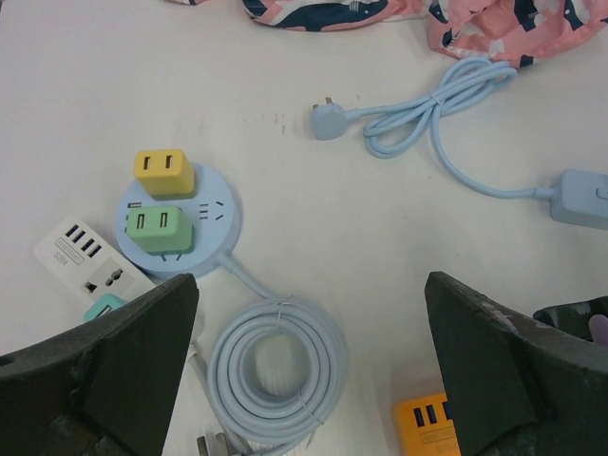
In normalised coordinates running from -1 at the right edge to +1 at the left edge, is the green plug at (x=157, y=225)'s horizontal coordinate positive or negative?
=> Positive.
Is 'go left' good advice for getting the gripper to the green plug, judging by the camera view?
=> Yes.
